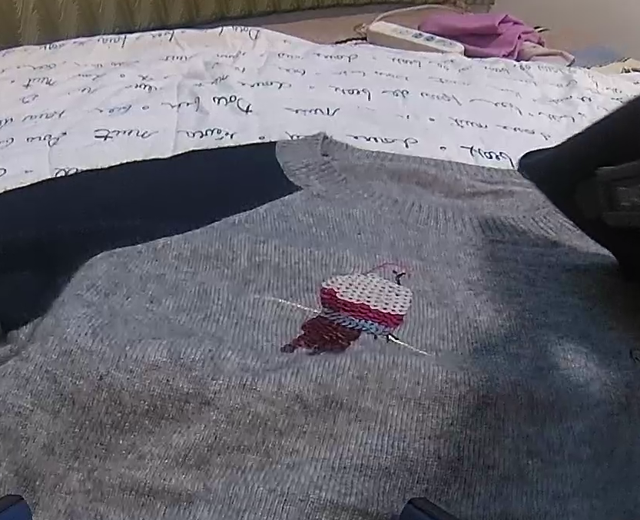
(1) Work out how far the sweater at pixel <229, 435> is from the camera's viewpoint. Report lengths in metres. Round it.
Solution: 0.16 m.
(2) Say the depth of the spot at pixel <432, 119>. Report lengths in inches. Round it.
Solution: 18 in.
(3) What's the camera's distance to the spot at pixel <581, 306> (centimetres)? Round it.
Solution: 24 cm.
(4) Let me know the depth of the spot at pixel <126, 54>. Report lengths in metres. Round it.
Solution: 0.61 m.
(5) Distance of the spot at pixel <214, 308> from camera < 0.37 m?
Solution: Yes.
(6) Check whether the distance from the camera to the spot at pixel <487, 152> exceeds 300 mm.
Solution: Yes.
